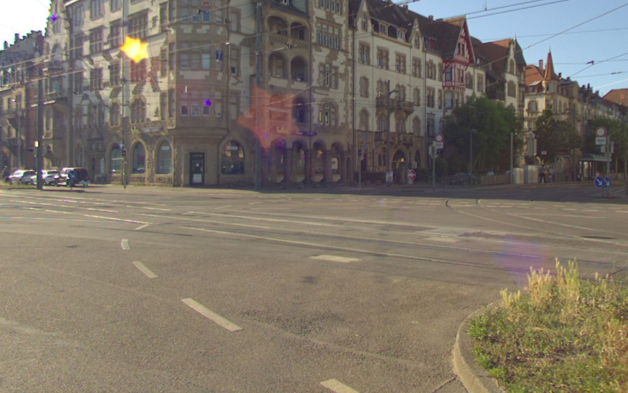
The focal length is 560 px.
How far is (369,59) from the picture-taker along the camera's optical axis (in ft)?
195

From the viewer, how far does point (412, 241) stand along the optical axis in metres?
12.1

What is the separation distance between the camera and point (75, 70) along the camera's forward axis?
58.0 m

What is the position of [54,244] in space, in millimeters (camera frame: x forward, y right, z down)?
(11584, -5281, 940)

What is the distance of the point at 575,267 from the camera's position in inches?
346

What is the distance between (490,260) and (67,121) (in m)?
57.7

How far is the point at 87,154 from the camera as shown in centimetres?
5594

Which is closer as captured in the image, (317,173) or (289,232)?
(289,232)

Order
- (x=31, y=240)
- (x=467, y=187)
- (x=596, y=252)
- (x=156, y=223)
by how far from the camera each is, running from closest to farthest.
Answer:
(x=596, y=252), (x=31, y=240), (x=156, y=223), (x=467, y=187)

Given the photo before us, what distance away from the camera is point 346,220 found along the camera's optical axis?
688 inches

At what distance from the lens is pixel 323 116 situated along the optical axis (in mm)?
51631

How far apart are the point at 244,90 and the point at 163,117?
7065 millimetres

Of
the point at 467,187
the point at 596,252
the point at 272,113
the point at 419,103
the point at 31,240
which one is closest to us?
the point at 596,252

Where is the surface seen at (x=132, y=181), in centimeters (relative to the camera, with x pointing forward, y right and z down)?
(5033, -1626, -134)

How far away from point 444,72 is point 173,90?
131 ft

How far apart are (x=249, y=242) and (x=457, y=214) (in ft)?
34.6

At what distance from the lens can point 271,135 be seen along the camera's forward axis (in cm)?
4654

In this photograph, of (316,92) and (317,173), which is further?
(317,173)

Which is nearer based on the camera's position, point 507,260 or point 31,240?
point 507,260

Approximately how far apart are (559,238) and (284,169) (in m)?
36.6

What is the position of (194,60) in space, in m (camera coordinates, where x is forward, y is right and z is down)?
(43.62, -9.37, -10.34)

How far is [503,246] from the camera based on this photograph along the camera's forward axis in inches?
442

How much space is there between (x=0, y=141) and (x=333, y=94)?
48193 mm
